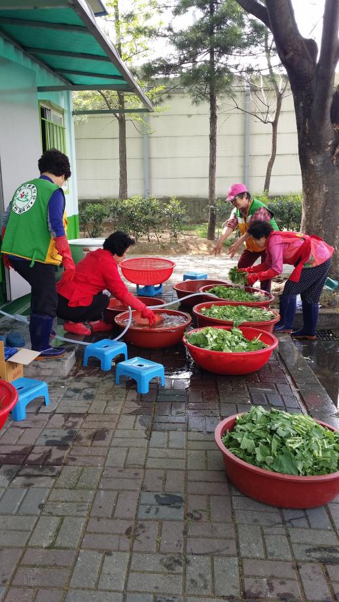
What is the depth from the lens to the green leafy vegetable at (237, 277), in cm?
607.8
